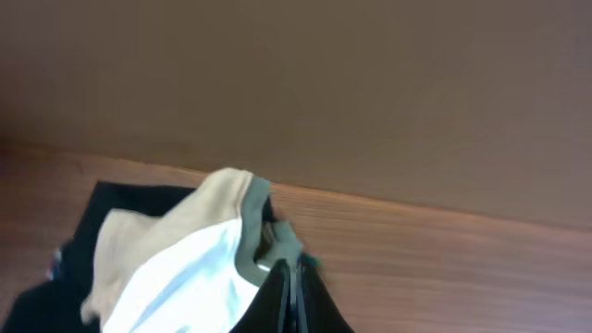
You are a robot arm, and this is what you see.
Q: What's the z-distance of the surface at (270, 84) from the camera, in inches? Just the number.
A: 10.5
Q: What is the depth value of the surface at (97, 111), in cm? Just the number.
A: 31.5
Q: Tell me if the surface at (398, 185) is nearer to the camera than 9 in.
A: no
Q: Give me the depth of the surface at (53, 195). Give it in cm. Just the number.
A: 35.0
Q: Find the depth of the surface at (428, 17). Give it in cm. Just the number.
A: 20.5
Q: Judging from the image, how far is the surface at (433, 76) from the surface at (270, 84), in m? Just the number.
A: 0.136
